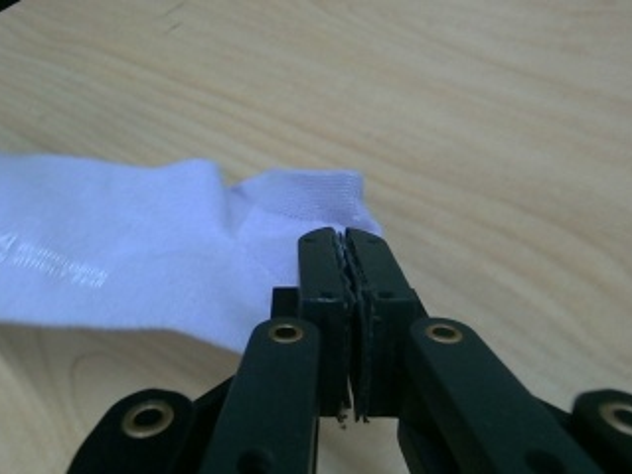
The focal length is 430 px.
**Question:** If you measured from the camera, how much farther would the point at <315, 149> be than the sock @ <109, 245>?
**Answer:** 5.6 cm.

**Question:** If you measured from the camera, how much farther would the point at <42, 97> be than the point at <615, 342>?
**Answer:** 12.3 cm.

**Question:** If you measured from the camera, how much farther would the point at <64, 48> be than the point at <164, 257>?
**Answer:** 15.5 cm.

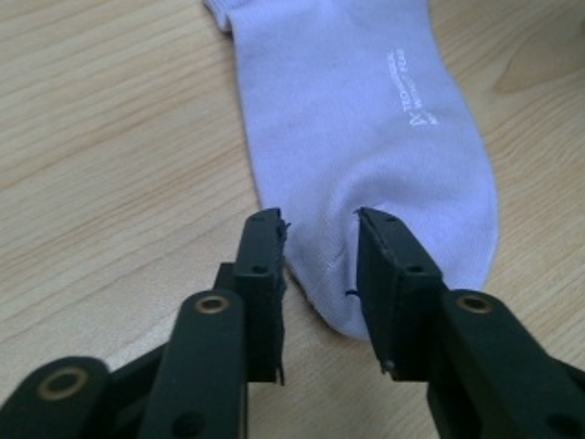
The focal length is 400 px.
**Question:** If you measured from the camera, how much farther would the point at <485, 26> be than the sock @ <359, 117>?
**Answer:** 3.5 cm.

**Question:** If you measured from the camera, how much farther would the point at <401, 176> be than the point at <434, 352>?
**Answer:** 3.9 cm.

**Question:** If you measured from the camera, how much farther would the point at <170, 64> be than the point at <198, 233>?
**Answer:** 2.6 cm.

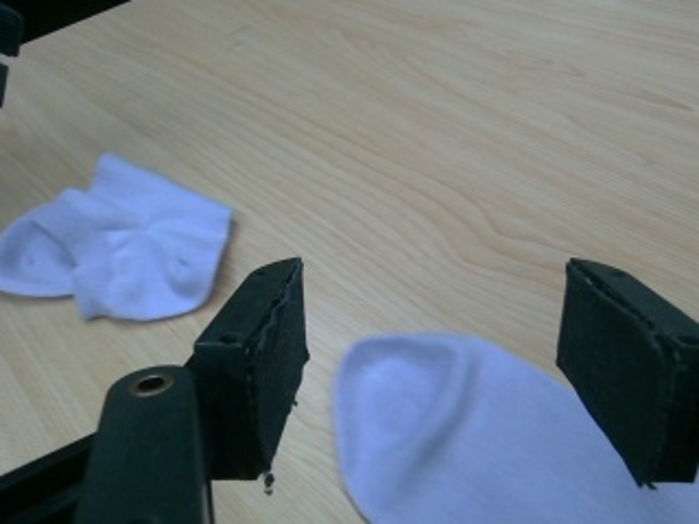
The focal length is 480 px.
**Question:** If you measured from the camera, how much farther would the point at <374, 247> be than the flat sock @ <477, 431>?
**Answer:** 6.6 cm.

**Question:** If you measured from the camera, how much farther would the point at <378, 420> be than the point at <658, 402>?
**Answer:** 10.9 cm.

**Question:** If you measured from the camera, how much farther would the point at <36, 391> be than the point at <267, 409>?
**Answer:** 13.4 cm.

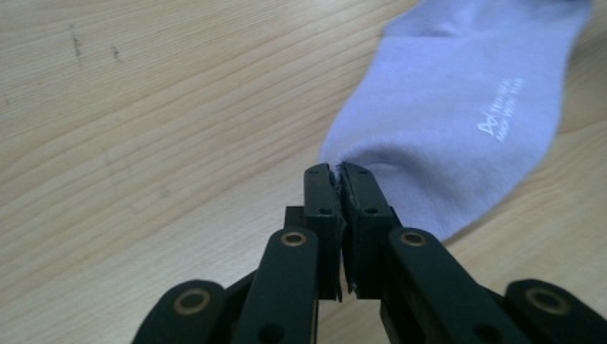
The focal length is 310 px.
**Question:** If you measured from the camera, how much farther would the point at <451, 35> be than the sock @ <460, 108>?
**Answer:** 3.3 cm.

